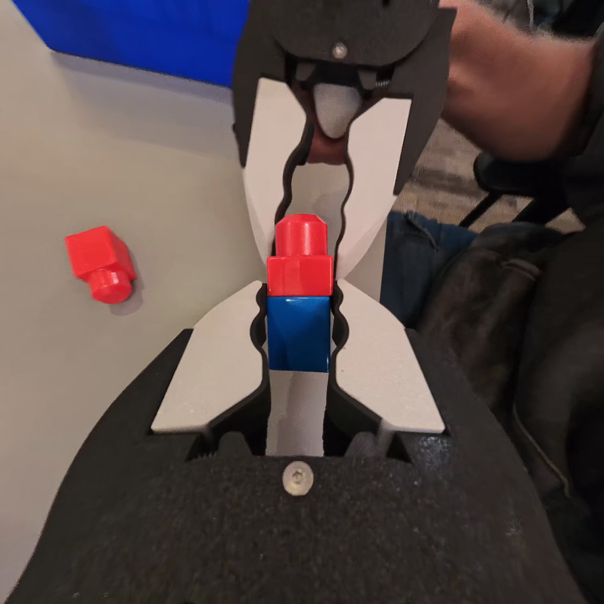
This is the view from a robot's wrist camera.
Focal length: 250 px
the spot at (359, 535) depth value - 1.6 inches.
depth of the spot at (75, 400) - 7.5 inches.
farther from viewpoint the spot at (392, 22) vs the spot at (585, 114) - The spot at (585, 114).
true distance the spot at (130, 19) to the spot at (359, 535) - 18.1 inches.
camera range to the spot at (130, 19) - 10.8 inches.
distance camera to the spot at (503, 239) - 15.1 inches.
